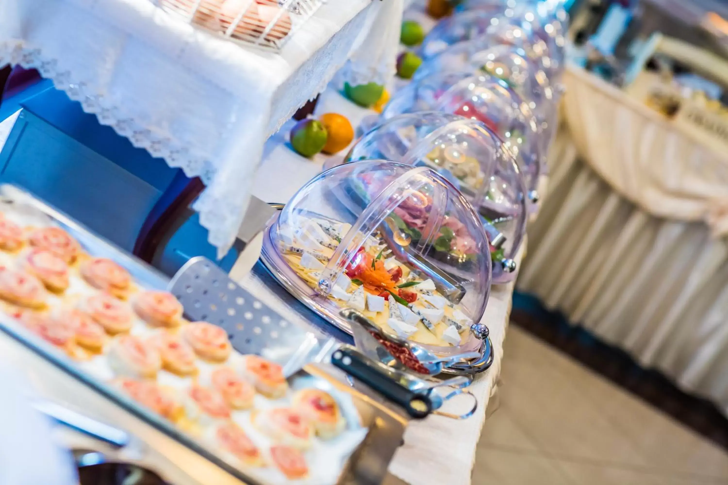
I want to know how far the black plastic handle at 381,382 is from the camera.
Approx. 117.4 cm.

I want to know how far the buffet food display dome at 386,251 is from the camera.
Approx. 145.4 cm.

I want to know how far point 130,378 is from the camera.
Approx. 103.1 cm.

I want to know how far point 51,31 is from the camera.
Approx. 120.5 cm.

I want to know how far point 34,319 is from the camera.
Approx. 103.3 cm.

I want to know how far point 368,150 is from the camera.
Approx. 168.2 cm.

